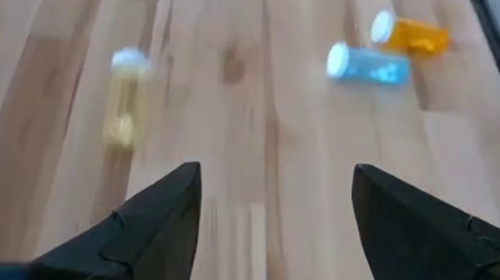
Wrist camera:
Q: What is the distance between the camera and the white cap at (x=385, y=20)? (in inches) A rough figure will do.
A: I'd estimate 14 in.
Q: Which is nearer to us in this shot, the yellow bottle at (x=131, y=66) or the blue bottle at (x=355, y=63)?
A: The yellow bottle.
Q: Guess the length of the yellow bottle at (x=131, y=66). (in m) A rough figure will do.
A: close to 0.07 m
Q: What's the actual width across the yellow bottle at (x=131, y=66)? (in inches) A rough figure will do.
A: Maybe 1 in.
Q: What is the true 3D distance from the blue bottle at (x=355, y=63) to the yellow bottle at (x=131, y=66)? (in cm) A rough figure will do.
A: Somewhere around 17 cm.
